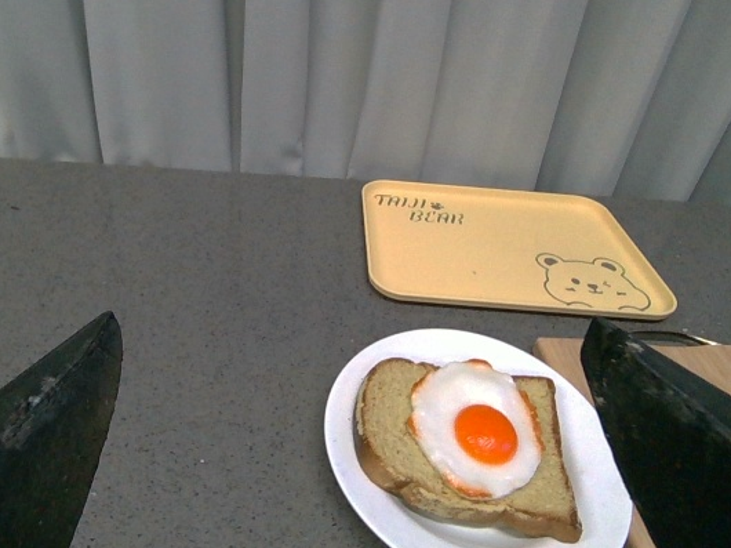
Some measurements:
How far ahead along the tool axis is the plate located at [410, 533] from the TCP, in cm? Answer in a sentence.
The plate located at [410, 533] lies ahead of the gripper tips, along the gripper axis, by 11.4 cm.
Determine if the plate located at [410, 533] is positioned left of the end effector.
No.
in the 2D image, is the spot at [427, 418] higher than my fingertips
No.
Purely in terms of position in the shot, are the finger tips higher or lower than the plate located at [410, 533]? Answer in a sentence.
In the shot, the finger tips appear higher than the plate located at [410, 533].
